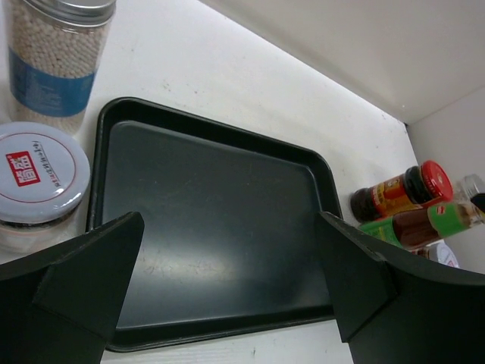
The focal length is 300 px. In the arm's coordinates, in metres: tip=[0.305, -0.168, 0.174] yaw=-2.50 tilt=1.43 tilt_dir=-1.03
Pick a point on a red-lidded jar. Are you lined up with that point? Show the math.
Red-lidded jar: at (423, 186)
Spot straight below the gripper: (129, 278)
Offset right in the image ~ 0.342 m
Offset up in the image ~ 0.142 m
Image right, in the arm's axes = (cos(yaw), sin(yaw)) = (cos(-2.50), sin(-2.50)) = (-0.801, -0.598)
Image up, in the arm's axes = (-sin(yaw), cos(yaw)) = (0.598, -0.801)
Move = offset right * image right + offset up * image up = 0.342 * (-0.801, -0.598) + 0.142 * (0.598, -0.801) = (-0.189, -0.318) m
Target = tip + move = (0.305, -0.168) + (-0.189, -0.318) = (0.116, -0.486) m
Distance to move = sqrt((-0.189)**2 + (-0.318)**2) = 0.370 m
Lined up (within 0.02 m)? 0.370 >= 0.02, so no
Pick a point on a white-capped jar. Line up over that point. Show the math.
White-capped jar: at (44, 166)
Spot straight below the gripper: (129, 278)
Offset right in the image ~ -0.086 m
Offset up in the image ~ 0.037 m
Image right, in the arm's axes = (cos(yaw), sin(yaw)) = (cos(-2.50), sin(-2.50)) = (-0.801, -0.598)
Image up, in the arm's axes = (-sin(yaw), cos(yaw)) = (0.598, -0.801)
Move = offset right * image right + offset up * image up = -0.086 * (-0.801, -0.598) + 0.037 * (0.598, -0.801) = (0.091, 0.022) m
Target = tip + move = (0.305, -0.168) + (0.091, 0.022) = (0.396, -0.146) m
Distance to move = sqrt(0.091**2 + 0.022**2) = 0.094 m
Already lined up (within 0.02 m)? 0.094 >= 0.02, so no
